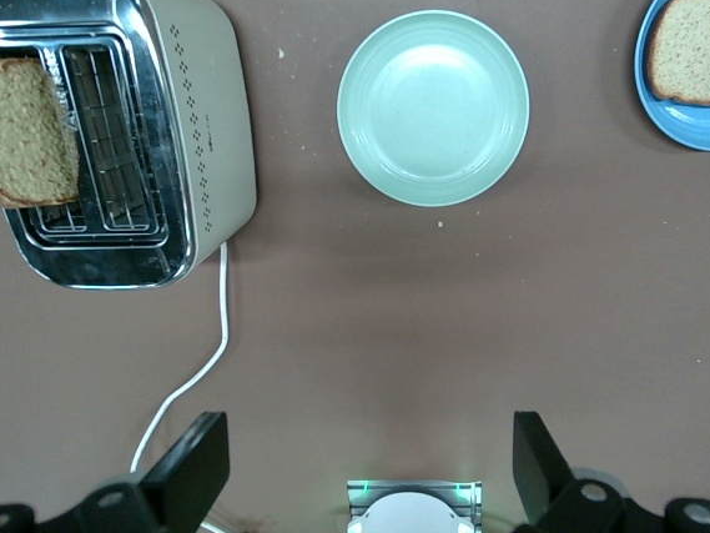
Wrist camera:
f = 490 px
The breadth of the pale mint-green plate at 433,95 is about 19.8 centimeters.
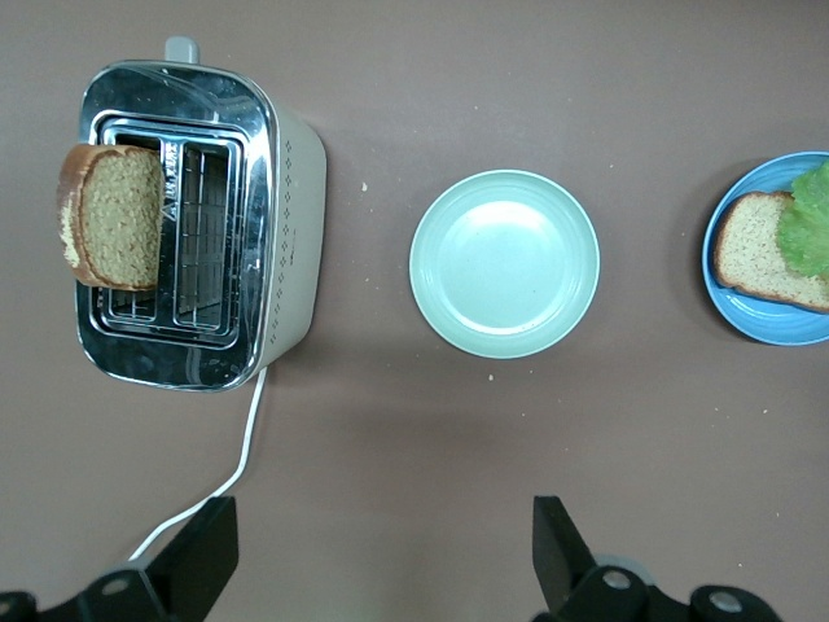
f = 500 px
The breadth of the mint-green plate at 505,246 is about 20.0 centimeters.
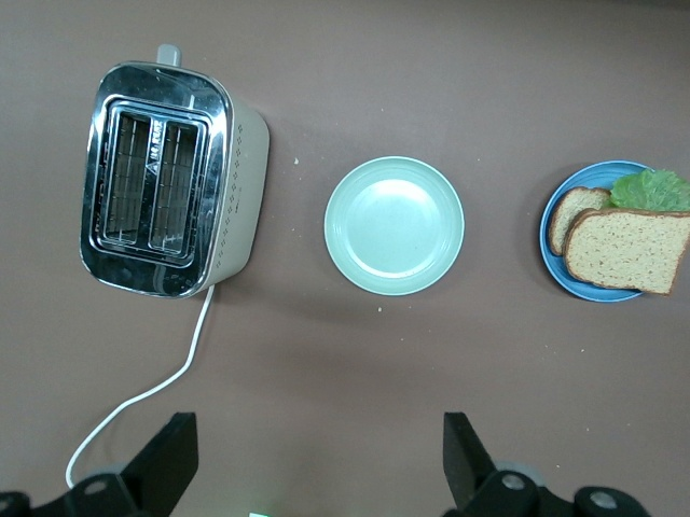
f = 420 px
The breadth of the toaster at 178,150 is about 21.5 centimeters.
